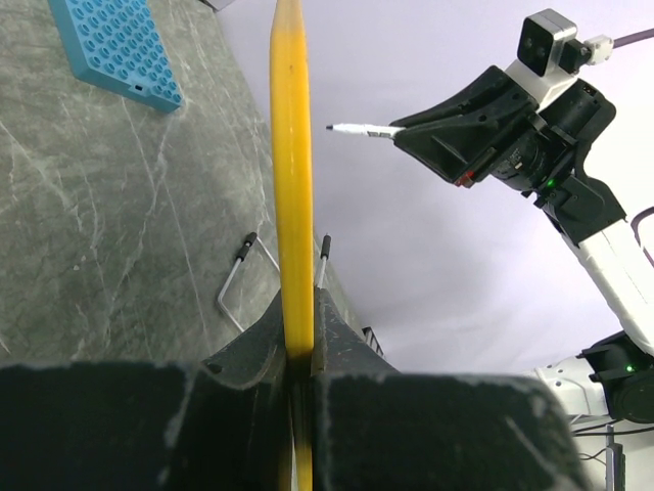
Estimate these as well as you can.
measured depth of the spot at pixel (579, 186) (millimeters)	413
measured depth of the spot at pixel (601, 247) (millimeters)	433
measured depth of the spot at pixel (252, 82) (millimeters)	783
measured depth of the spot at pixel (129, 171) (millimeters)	373
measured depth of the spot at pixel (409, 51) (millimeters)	715
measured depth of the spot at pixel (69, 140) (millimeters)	322
